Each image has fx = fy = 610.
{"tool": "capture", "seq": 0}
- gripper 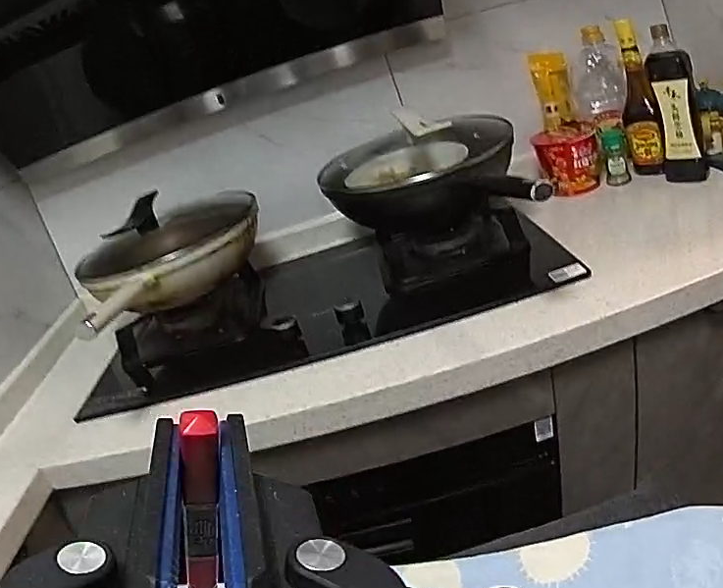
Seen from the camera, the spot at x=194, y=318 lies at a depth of 37.5 inches.
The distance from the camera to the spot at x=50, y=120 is 39.0 inches.
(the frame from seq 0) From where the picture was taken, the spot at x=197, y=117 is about 42.4 inches away.
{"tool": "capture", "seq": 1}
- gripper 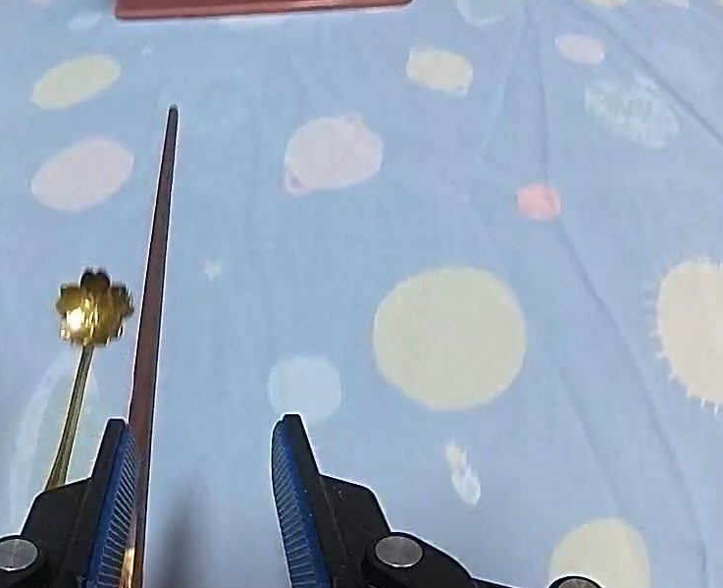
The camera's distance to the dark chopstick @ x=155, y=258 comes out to 8.5 inches.
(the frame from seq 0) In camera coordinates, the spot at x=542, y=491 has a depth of 31.2 inches.
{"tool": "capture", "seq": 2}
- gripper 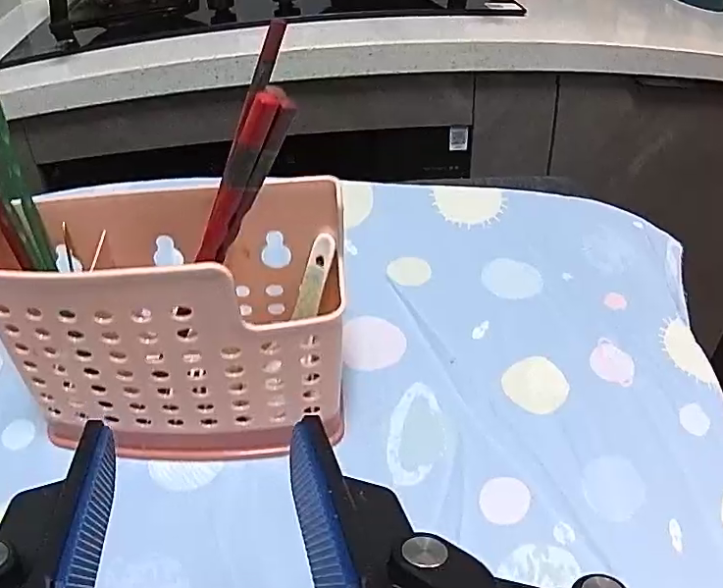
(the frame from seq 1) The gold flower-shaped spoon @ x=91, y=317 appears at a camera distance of 7.5 inches.
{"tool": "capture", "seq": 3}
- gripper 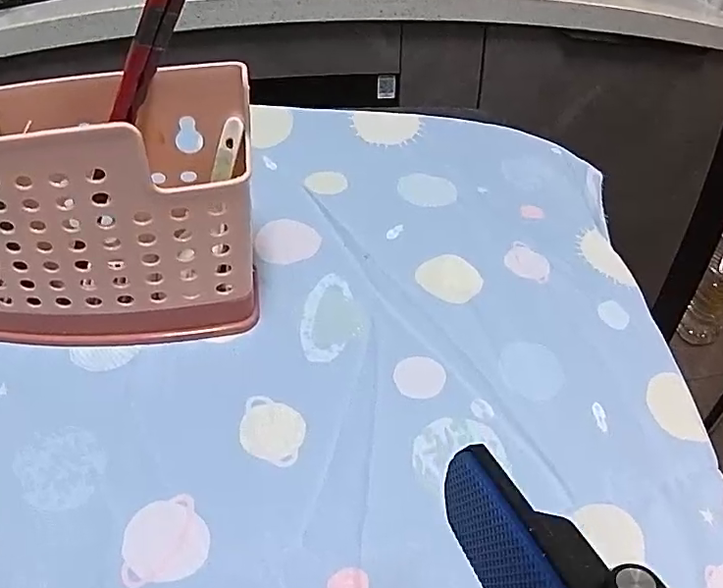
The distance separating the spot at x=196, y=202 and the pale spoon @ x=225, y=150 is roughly 2.0 inches.
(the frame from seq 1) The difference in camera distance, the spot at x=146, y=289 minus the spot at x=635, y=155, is -1.7 inches.
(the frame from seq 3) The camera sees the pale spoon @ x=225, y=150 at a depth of 12.8 inches.
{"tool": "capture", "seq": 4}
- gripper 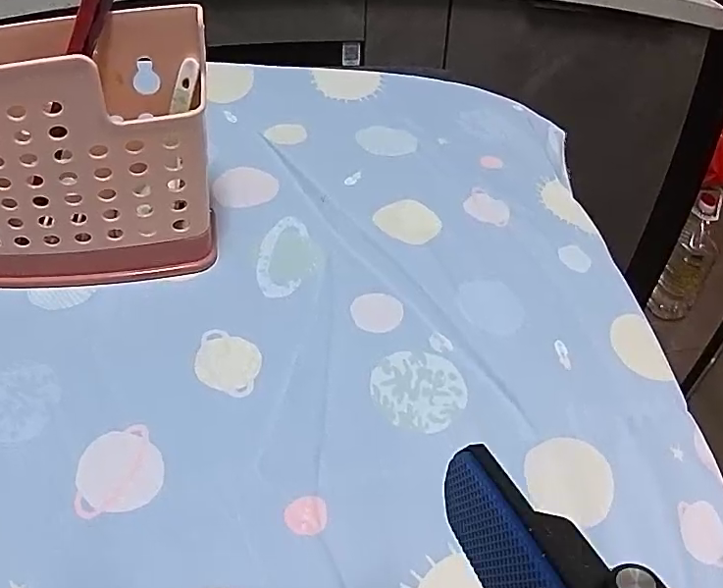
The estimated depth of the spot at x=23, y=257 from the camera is 12.4 inches.
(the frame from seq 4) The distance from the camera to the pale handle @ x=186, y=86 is 12.6 inches.
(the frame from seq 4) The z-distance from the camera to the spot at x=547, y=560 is 3.3 inches.
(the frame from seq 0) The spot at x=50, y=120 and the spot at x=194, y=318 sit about 18.7 inches from each other.
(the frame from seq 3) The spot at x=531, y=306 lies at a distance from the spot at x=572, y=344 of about 1.5 inches.
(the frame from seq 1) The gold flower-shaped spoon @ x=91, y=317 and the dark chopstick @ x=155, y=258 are 1.4 inches apart.
